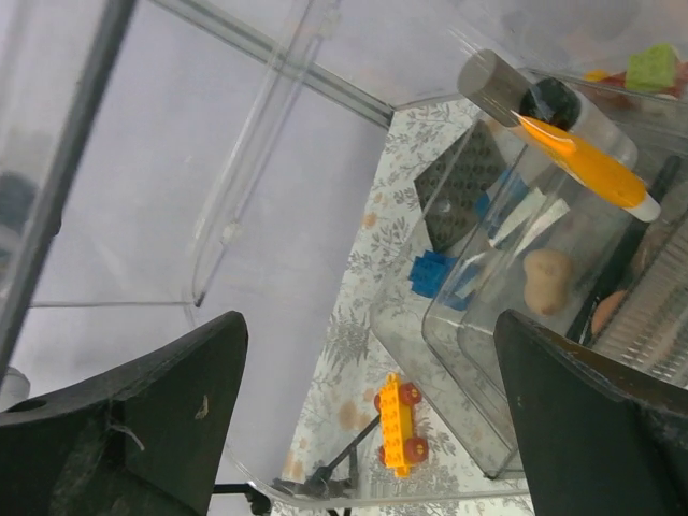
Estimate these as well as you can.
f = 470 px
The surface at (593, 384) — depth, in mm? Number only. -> 82
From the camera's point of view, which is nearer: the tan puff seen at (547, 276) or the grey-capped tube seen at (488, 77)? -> grey-capped tube
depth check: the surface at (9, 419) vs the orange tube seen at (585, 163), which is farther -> orange tube seen at (585, 163)
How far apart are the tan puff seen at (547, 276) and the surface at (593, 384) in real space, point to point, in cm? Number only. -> 30.0
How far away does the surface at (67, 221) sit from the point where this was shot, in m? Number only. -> 0.606
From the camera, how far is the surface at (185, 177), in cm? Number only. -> 67.3
